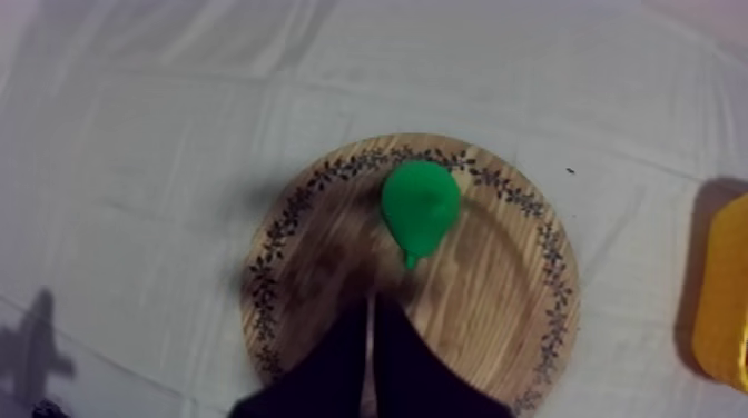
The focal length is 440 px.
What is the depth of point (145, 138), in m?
0.413
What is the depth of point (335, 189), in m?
0.390
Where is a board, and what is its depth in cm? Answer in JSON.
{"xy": [502, 290], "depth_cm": 37.5}
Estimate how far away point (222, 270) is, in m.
0.389
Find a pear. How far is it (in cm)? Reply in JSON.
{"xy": [420, 205], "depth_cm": 33.3}
